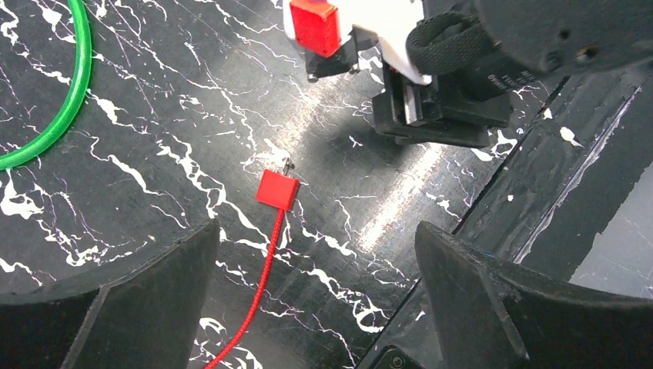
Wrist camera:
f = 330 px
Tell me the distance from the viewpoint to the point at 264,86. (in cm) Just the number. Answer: 33.0
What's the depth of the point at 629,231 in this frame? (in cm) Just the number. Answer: 33.5
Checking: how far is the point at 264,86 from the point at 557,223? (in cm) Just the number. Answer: 32.5
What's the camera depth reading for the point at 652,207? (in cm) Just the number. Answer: 33.7
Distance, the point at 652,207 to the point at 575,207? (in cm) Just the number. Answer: 8.1
